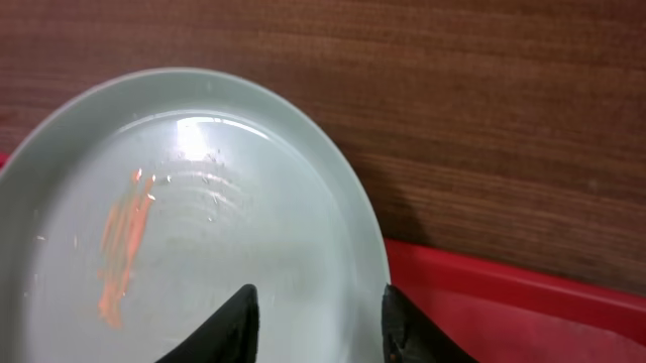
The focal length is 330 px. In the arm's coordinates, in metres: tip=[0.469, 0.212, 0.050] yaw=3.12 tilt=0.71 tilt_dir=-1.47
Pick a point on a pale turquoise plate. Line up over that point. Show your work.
Pale turquoise plate: at (222, 252)
Where the gripper would land: (329, 293)
Gap right in the image ~ -0.050 m
Gap up in the image ~ 0.016 m
Image right, in the arm's axes = (cos(yaw), sin(yaw)) = (cos(3.12), sin(3.12)) = (-1.000, 0.022)
Image up, in the arm's axes = (-sin(yaw), cos(yaw)) = (-0.022, -1.000)
Move = gap right * image right + gap up * image up = -0.050 * (-1.000, 0.022) + 0.016 * (-0.022, -1.000) = (0.050, -0.017) m
Target = tip + move = (0.469, 0.212) + (0.050, -0.017) = (0.519, 0.195) m
Distance to move = sqrt(0.050**2 + (-0.017)**2) = 0.053 m
Lined up to begin with (within 0.02 m)? 0.053 >= 0.02, so no
